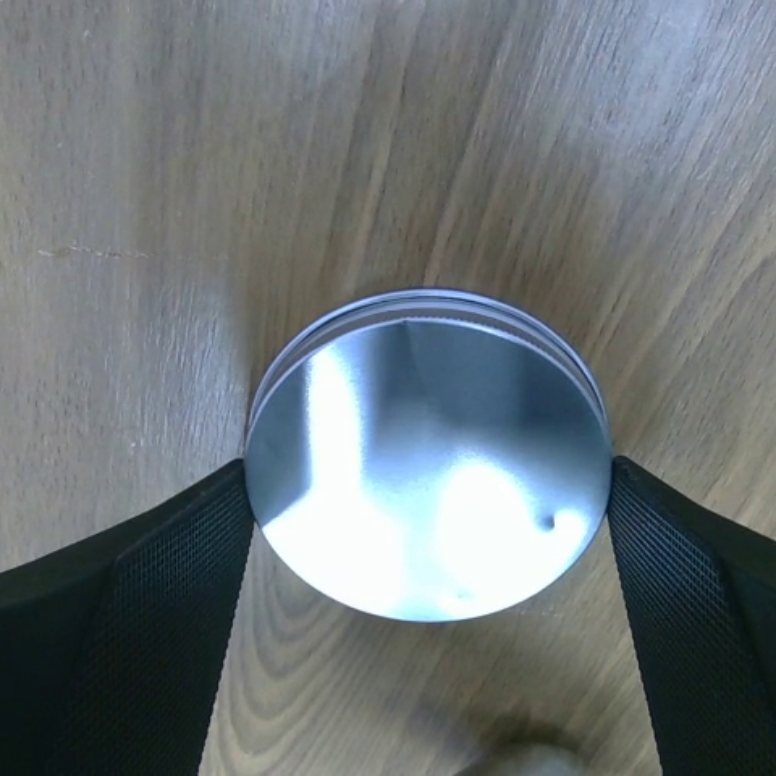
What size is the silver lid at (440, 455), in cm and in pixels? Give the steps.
True size ≈ 7.7 cm
Endpoints: (246, 455), (610, 455)
Apparent size = 610 - 246 = 364 px
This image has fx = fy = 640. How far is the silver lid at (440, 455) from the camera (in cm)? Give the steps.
Distance = focal length × true size / apparent size = 640 × 7.7 / 364 = 13.5 cm
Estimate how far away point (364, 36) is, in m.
0.110
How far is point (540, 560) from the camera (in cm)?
14.7
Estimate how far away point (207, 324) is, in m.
0.135
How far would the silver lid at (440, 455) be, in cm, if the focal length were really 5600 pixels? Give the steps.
Distance = focal length × true size / apparent size = 5600 × 7.7 / 364 = 118.5 cm
